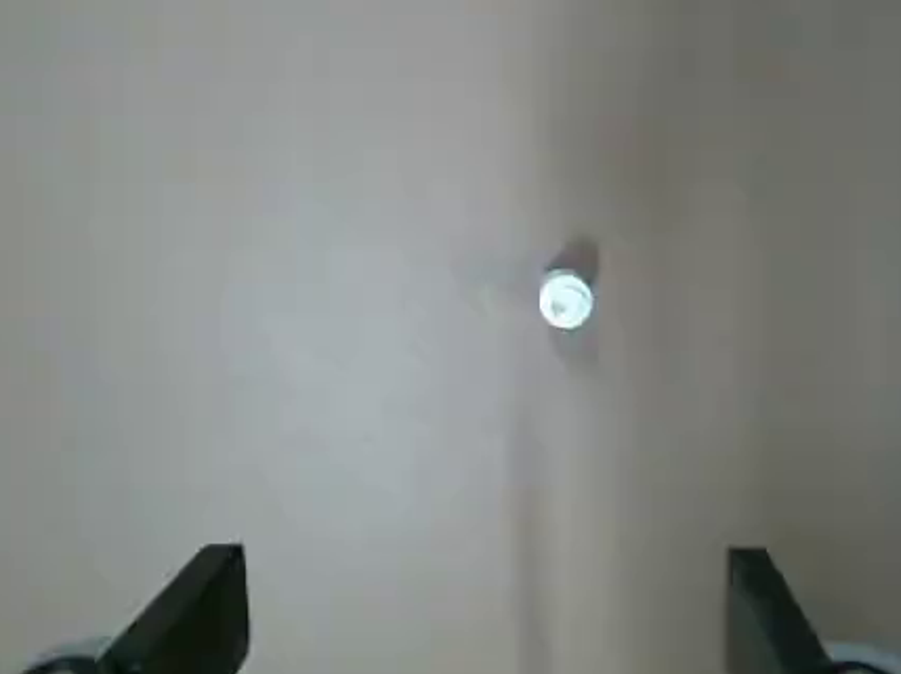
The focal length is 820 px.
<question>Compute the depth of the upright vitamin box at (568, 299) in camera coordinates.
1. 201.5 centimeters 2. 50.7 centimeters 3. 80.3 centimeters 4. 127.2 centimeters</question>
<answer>2</answer>
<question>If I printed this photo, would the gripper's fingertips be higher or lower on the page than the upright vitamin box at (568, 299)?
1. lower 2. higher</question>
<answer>1</answer>
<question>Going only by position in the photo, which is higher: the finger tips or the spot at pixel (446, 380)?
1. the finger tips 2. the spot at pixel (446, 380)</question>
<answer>2</answer>
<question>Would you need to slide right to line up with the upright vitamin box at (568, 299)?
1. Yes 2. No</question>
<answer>1</answer>
